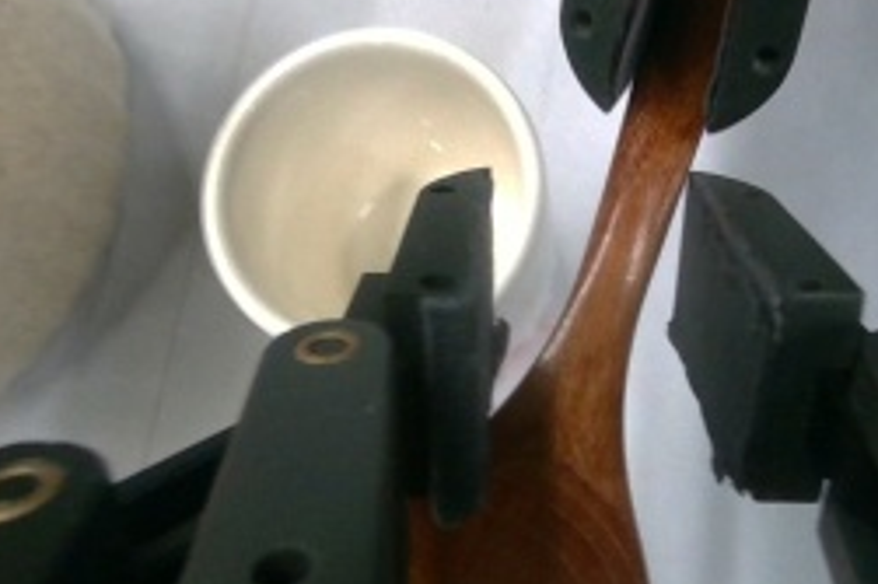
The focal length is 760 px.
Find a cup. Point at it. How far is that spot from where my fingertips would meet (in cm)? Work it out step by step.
Where the fingertips would meet: at (569, 275), depth ~ 10.8 cm
Cup: at (337, 152), depth ~ 17.2 cm
Forward = object depth - fingertip depth = 17.2 - 10.8 = 6.4 cm
Right of the fingertips ~ -5.0 cm
Down from the fingertips ~ -3.1 cm
Distance = sqrt(forward**2 + right**2 + down**2) = sqrt(6.4**2 + (-5.0)**2 + (-3.1)**2) = 8.7 cm
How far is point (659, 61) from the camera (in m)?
0.113
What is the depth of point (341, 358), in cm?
7.1
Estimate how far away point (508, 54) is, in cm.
21.6
